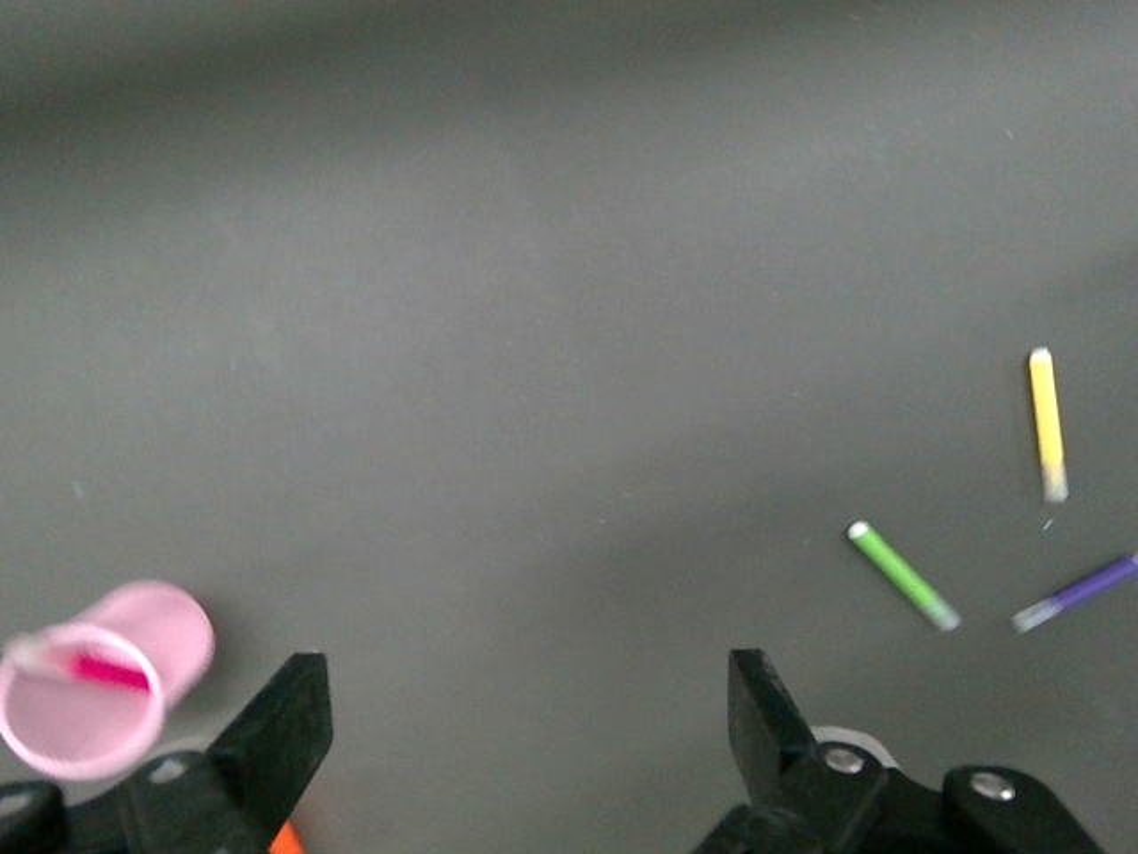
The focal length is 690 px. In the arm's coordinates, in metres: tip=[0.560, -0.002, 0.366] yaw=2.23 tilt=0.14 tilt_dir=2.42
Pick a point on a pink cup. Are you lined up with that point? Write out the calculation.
Pink cup: at (77, 730)
Where the gripper would land: (494, 487)
Offset right in the image ≈ -0.274 m
Offset up in the image ≈ -0.142 m
Image right, in the arm's axes = (cos(yaw), sin(yaw)) = (cos(2.23), sin(2.23)) = (-0.612, 0.790)
Image up, in the arm's axes = (-sin(yaw), cos(yaw)) = (-0.790, -0.612)
Move = offset right * image right + offset up * image up = -0.274 * (-0.612, 0.790) + (-0.142) * (-0.790, -0.612) = (0.280, -0.130) m
Goal = tip + move = (0.560, -0.002) + (0.280, -0.130) = (0.840, -0.132) m
Length of the move = sqrt(0.280^2 + (-0.130)^2) = 0.309 m
Lined up (within 0.02 m)? 0.309 >= 0.02, so no
